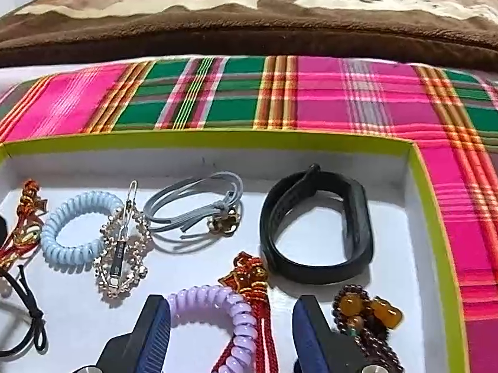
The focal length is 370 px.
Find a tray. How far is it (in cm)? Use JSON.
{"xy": [409, 272], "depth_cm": 16.0}
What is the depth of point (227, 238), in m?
0.186
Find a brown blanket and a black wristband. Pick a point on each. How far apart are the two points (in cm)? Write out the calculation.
Brown blanket: pixel (465, 3), depth ≈ 68.7 cm
Black wristband: pixel (298, 187), depth ≈ 18.5 cm
Difference in the image plane ≈ 80.2 cm
Depth difference = 68.7 − 18.5 = 50.2 cm
Distance = √(difference in the image plane² + depth difference²) = √(80.2² + 50.2²) = 94.6 cm
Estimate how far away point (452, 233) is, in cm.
17.2
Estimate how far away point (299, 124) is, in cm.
24.8
